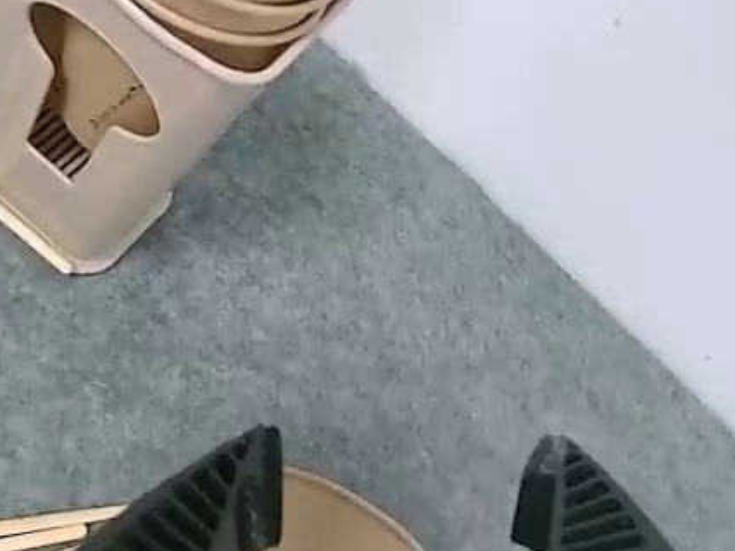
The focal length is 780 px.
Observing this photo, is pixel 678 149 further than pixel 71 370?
Yes

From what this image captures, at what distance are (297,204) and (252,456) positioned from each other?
29.4 centimetres

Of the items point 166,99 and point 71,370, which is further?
point 71,370

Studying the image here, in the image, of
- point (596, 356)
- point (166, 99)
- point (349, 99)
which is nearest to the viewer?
point (166, 99)

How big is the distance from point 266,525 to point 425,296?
32.0 centimetres

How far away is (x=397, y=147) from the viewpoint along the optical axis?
46.3 centimetres

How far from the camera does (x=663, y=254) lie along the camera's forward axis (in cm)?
47.4

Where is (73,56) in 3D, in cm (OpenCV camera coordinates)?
(-9.0, -6.7, 24.1)

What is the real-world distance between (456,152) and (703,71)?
0.141 meters

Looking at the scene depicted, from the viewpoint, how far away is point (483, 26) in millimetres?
416

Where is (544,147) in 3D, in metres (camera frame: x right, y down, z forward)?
(0.100, -0.072, 0.453)

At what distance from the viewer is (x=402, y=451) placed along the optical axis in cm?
39.2

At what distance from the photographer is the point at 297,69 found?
0.439 metres

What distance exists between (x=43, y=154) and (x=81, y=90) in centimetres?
4.2

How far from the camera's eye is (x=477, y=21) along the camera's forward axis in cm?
41.5

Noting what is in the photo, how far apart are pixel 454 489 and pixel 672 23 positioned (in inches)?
9.84

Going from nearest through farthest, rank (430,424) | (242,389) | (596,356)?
(242,389)
(430,424)
(596,356)

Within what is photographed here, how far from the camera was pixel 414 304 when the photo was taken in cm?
42.9

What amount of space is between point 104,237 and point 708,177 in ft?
1.024

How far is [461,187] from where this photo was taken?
0.482 meters

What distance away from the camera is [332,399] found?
379mm

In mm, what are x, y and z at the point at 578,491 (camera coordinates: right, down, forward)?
(30, 31, 112)

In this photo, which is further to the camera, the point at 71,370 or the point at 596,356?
the point at 596,356
